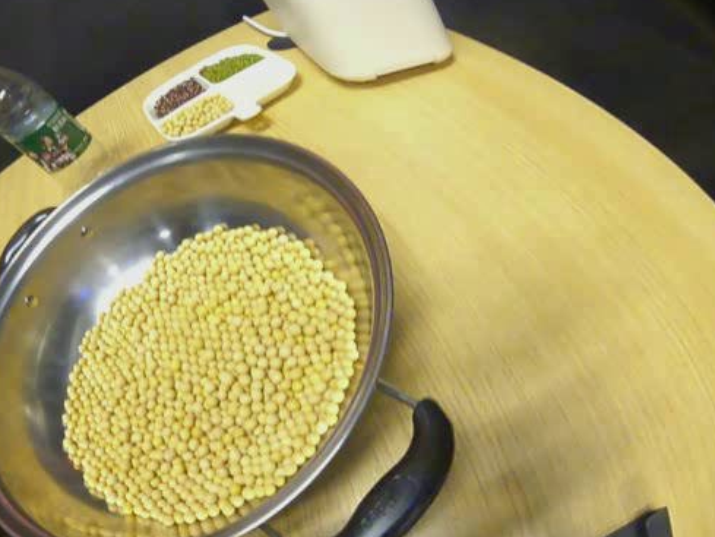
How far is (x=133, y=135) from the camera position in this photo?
0.449m

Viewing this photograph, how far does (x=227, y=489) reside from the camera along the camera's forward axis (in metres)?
0.187

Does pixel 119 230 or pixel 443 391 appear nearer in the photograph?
pixel 443 391

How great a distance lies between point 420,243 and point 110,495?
23.4 centimetres

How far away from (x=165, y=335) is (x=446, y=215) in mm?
187

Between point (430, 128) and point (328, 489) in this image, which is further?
point (430, 128)

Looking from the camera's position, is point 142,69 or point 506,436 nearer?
point 506,436

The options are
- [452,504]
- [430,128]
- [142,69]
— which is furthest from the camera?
[142,69]

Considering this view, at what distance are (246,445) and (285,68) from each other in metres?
0.375

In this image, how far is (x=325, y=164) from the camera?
220 millimetres

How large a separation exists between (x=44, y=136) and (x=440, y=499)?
0.396 m

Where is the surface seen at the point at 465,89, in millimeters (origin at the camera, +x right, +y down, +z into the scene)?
(105, -160, 350)

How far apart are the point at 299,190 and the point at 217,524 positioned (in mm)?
188

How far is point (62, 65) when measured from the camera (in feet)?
1.742

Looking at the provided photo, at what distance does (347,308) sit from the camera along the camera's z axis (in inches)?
8.75

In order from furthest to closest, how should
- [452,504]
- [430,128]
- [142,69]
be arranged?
[142,69] → [430,128] → [452,504]

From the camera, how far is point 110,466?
0.680ft

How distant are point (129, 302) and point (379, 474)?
199 mm

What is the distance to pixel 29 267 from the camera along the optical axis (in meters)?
0.249

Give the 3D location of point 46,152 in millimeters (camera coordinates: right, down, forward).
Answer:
(-244, -124, 320)

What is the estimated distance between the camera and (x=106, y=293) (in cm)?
28.1

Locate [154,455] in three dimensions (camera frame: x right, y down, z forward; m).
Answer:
(-0.101, 0.112, 0.208)

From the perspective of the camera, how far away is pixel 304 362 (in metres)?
0.218
